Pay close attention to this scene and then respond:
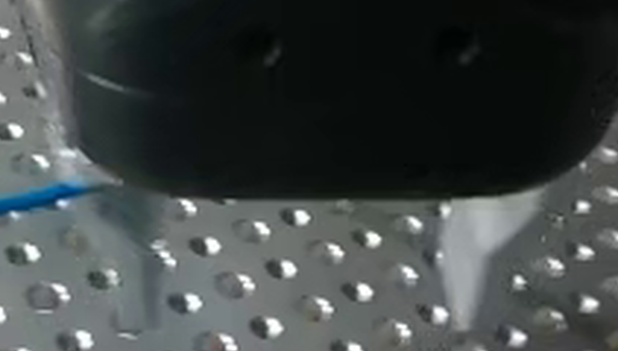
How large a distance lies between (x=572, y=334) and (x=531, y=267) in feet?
0.076

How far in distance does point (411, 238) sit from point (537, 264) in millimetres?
36

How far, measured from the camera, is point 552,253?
0.833 ft

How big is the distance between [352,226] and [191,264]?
4.8cm

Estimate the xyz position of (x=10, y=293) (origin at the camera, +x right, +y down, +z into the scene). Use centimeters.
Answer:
(-6.8, 2.7, 19.6)

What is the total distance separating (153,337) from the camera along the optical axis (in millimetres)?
198

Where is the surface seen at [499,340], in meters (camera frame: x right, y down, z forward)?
(0.047, 0.041, 0.224)

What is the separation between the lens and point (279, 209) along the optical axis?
0.238 metres

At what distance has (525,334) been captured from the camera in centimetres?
22.8

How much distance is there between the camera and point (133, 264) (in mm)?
212

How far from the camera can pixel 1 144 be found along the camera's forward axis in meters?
0.230

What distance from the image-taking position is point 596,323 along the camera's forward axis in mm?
237

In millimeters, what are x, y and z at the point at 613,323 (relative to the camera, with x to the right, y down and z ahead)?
(80, 39, 239)

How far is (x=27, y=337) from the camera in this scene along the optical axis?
0.189m

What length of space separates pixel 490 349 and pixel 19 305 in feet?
0.374

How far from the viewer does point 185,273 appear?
0.702ft

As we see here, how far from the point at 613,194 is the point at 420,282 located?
0.084 m
